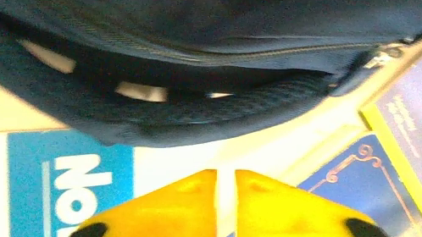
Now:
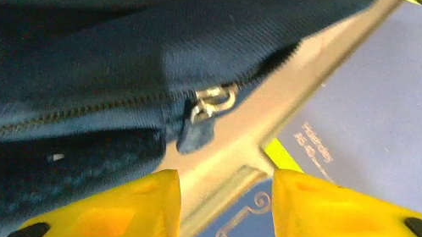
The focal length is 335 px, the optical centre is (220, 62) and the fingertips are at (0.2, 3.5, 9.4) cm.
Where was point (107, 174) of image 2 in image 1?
[293, 103]
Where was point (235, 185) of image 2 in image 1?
[341, 139]
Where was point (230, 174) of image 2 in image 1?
[334, 131]
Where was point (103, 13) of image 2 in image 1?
out of view
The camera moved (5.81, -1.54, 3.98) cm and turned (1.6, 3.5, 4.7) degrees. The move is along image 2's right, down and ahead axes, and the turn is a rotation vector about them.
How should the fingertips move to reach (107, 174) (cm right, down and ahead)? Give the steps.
Same point in image 1: (293, 103)
Lens distortion: small
With the camera's turn undone = (293, 103) rotated by (-1.6, -3.5, -4.7) degrees = (276, 107)
Parallax in x = 276 - 107 = 169 px
Pixels from centre = 276 - 220 = 56 px
Depth = (focal length * move right - pixels from centre * move ahead) / parallax = (335 * 5.81 - 56 * 3.98) / 169 = (1946.35 - 222.88) / 169 = 1723.47 / 169 = 10.2 cm
Right of the camera = (x - centre x) * depth / focal length = (107 - 220) * 10.2 / 335 = -3.4 cm
Down from the camera = (y - centre y) * depth / focal length = (174 - 62) * 10.2 / 335 = 3.4 cm
From the fingertips = (right, down, depth) - fingertips = (-3.4, 3.4, 10.2) - (0.2, 3.5, 9.4) = (-3.6, -0.1, 0.8) cm
Between the fingers? maybe
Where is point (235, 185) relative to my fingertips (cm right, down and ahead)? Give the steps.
Same point in image 1: (341, 139)
Lens distortion: small
With the camera's turn undone = (341, 139) rotated by (-1.6, -3.5, -4.7) degrees = (325, 138)
Parallax in x = 325 - 235 = 90 px
Pixels from centre = 325 - 220 = 105 px
Depth = (focal length * move right - pixels from centre * move ahead) / parallax = (335 * 5.81 - 105 * 3.98) / 90 = (1946.35 - 417.9) / 90 = 1528.45 / 90 = 17.0 cm
Right of the camera = (x - centre x) * depth / focal length = (235 - 220) * 17.0 / 335 = 0.8 cm
Down from the camera = (y - centre y) * depth / focal length = (185 - 62) * 17.0 / 335 = 6.2 cm
From the fingertips = (right, down, depth) - fingertips = (0.8, 6.2, 17.0) - (0.2, 3.5, 9.4) = (0.6, 2.7, 7.6) cm
Between the fingers? no
